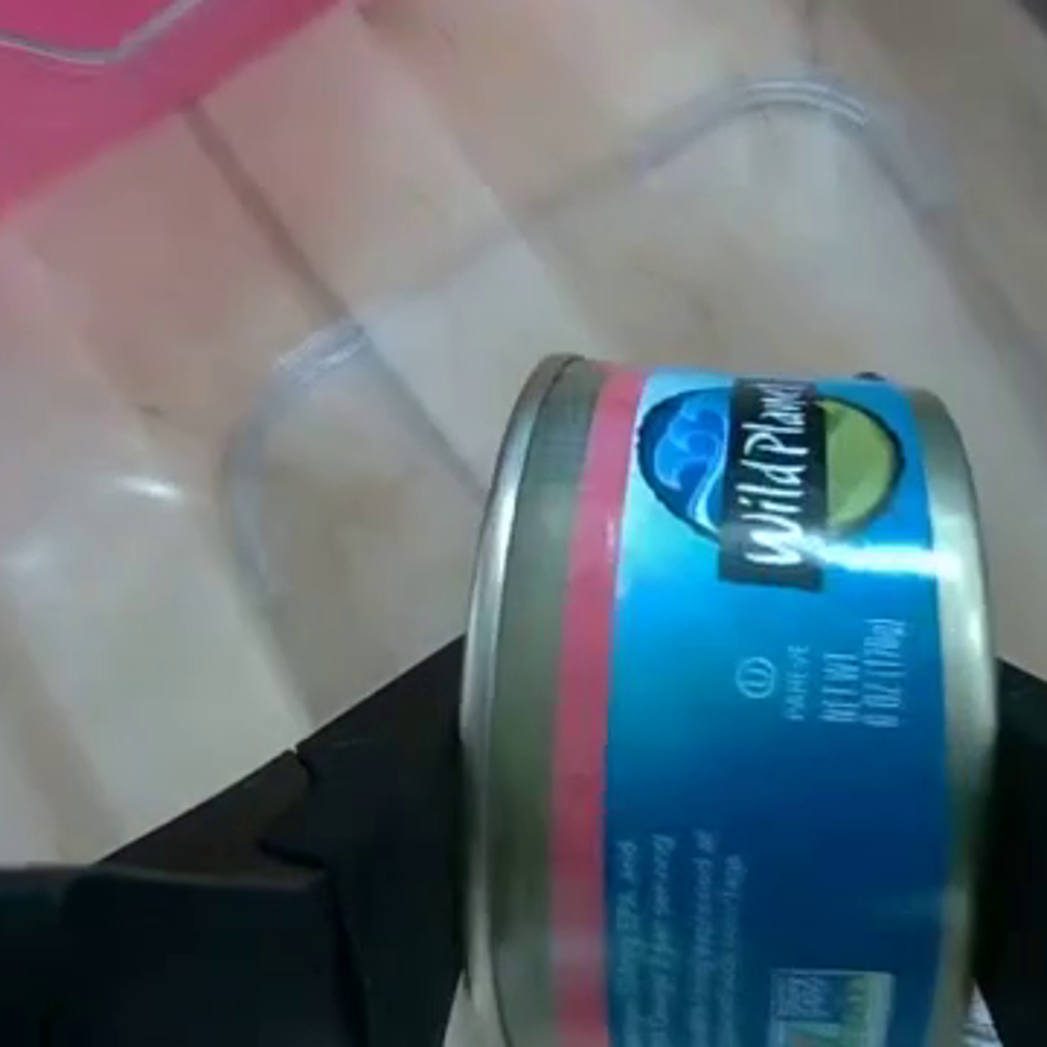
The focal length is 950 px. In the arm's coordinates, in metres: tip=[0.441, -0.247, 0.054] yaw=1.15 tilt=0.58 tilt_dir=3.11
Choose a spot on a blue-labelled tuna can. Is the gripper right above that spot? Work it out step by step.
Blue-labelled tuna can: pixel (737, 699)
Where the gripper would land: (716, 675)
Error right in the picture ≈ 0.006 m
Error up in the picture ≈ -0.002 m
Picture right, in the arm's axes = (cos(yaw), sin(yaw)) = (cos(1.15), sin(1.15)) = (0.408, 0.913)
Picture up, in the arm's axes = (-sin(yaw), cos(yaw)) = (-0.913, 0.408)
Move = error right · picture right + error up · picture up = 0.006 · (0.408, 0.913) + (-0.002) · (-0.913, 0.408) = (0.004, 0.005) m
Target = tip + move = (0.441, -0.247) + (0.004, 0.005) = (0.445, -0.242) m
Length of the move = √(0.004² + 0.005²) = 0.006 m
Lined up (within 0.02 m)? 0.006 < 0.02, so yes
